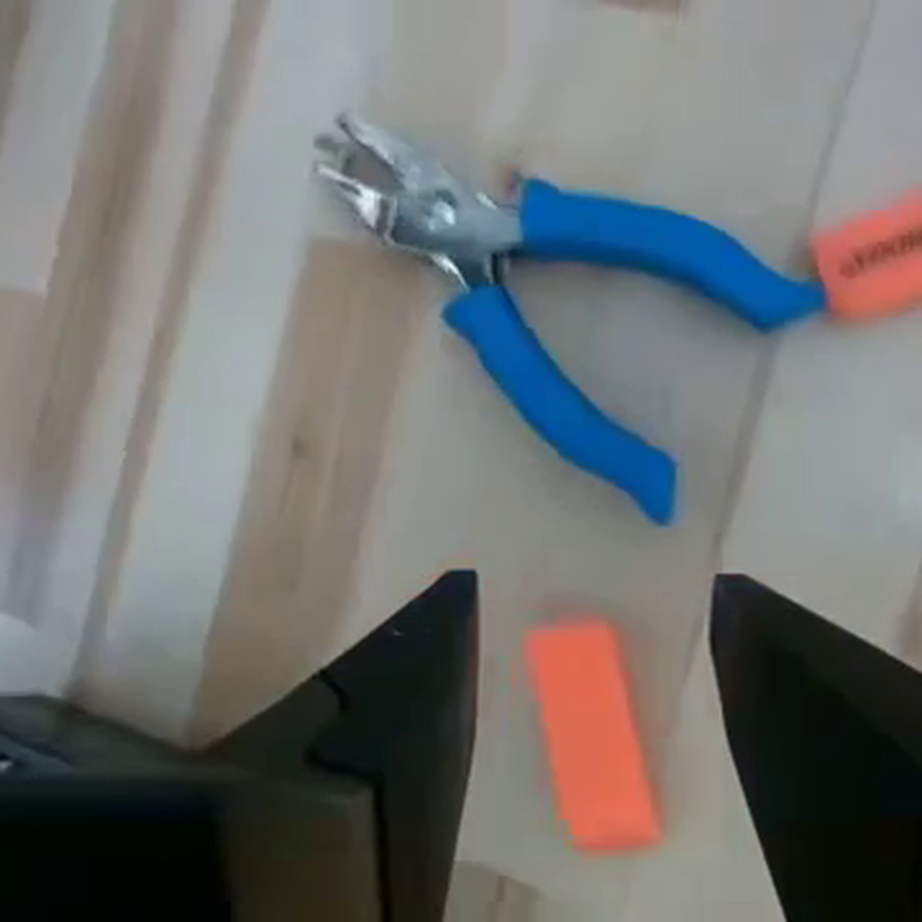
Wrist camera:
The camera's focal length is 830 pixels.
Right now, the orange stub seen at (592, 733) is 0.11 m from the gripper tips.
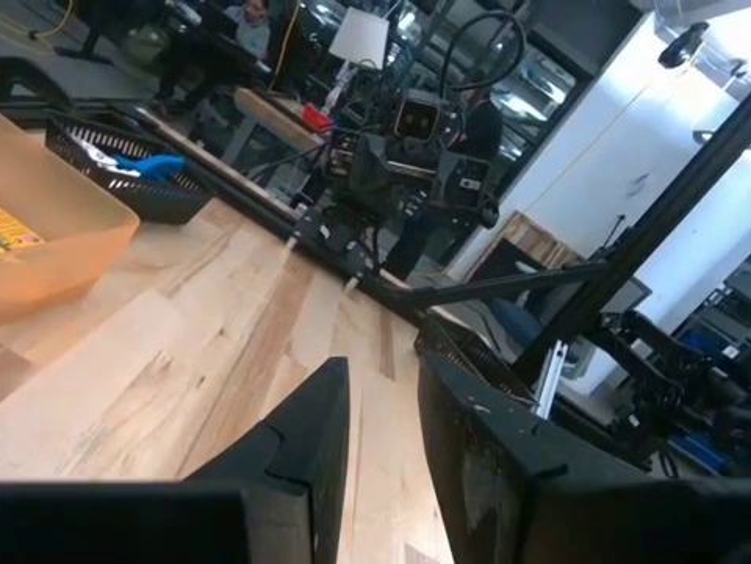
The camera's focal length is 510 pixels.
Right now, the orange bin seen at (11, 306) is 0.30 m from the gripper tips.
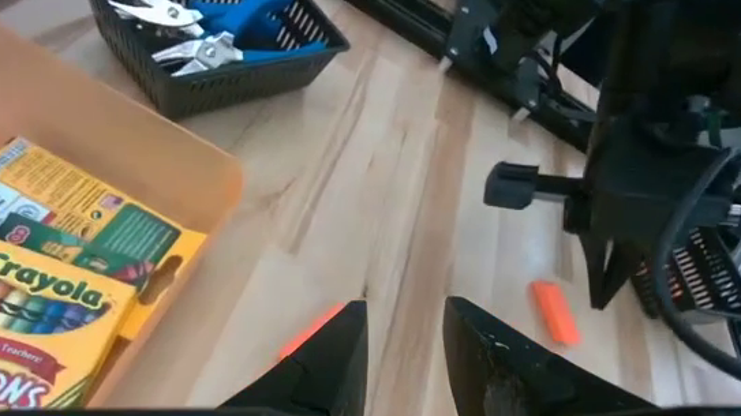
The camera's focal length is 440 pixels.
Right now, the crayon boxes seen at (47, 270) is 0.19 m from the gripper tips.
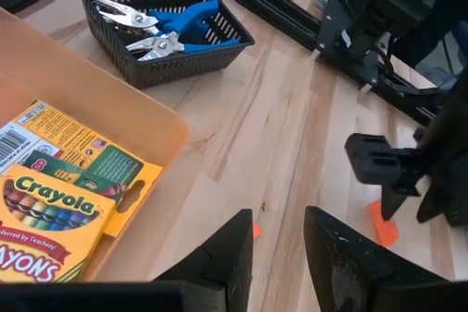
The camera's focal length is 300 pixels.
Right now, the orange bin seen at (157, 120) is 0.18 m from the gripper tips.
